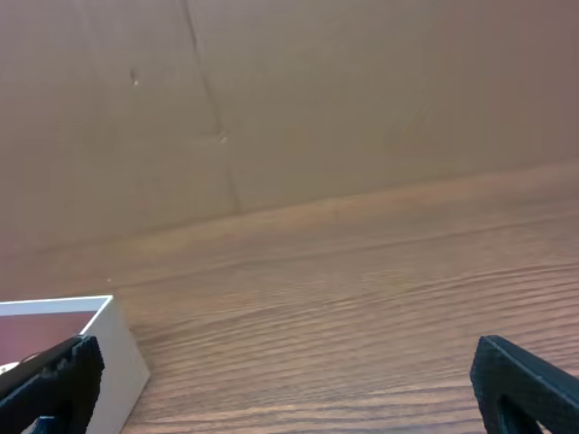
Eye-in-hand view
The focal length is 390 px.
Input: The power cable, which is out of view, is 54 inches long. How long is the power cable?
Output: The power cable is 54 inches long.
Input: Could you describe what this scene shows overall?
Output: A brown wood-grain surface fills much of the view, with a plain brownish panel or wall behind it. A white-sided, box-like object is partly visible at the lower left. Two black gripper tips poke in from the bottom corners.
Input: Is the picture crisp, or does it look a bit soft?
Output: It looks a bit soft, with little fine detail in the background.
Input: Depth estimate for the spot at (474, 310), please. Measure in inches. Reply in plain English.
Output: The camera is separated from the spot at (474, 310) by 13.8 in.
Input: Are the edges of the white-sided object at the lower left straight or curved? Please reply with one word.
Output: Straight
